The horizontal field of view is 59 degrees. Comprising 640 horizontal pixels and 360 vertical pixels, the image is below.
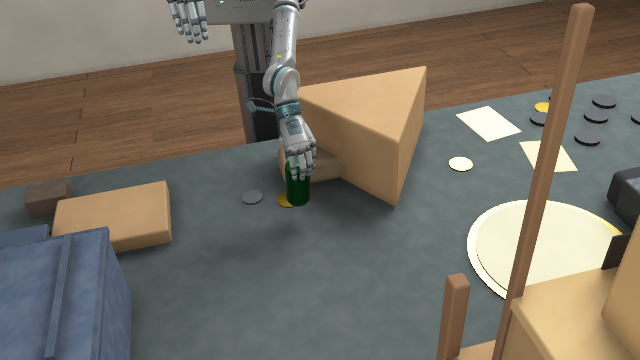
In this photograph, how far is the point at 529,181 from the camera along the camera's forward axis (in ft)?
5.211

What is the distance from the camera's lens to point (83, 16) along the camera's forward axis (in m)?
3.760

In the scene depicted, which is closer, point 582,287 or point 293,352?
point 582,287

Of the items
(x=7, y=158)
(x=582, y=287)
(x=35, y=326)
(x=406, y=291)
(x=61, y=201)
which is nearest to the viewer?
(x=582, y=287)

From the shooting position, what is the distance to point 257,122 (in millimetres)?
2324

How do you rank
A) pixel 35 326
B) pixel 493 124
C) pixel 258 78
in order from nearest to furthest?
1. pixel 35 326
2. pixel 493 124
3. pixel 258 78

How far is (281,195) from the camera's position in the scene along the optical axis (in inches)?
62.76

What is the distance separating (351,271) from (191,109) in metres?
2.408

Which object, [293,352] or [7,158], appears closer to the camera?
[293,352]

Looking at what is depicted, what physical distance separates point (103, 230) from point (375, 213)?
0.692 m

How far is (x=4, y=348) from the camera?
967 millimetres

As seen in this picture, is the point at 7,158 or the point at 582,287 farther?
the point at 7,158

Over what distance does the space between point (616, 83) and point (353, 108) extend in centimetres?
107.5

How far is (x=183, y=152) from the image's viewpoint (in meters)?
3.130

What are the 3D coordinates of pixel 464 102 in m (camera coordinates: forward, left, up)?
(3.385, -0.872, 0.468)

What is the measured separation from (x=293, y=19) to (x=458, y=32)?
3.029 meters

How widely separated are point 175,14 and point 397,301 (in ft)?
2.644

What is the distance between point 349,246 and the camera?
4.674ft

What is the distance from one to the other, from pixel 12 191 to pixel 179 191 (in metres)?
0.515

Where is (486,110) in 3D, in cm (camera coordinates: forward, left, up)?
(189.1, -56.1, 23.4)

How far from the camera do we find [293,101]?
1354 millimetres

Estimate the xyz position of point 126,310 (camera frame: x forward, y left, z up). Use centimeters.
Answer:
(124.2, 42.8, -28.9)

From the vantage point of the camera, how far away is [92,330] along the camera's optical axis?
0.987m
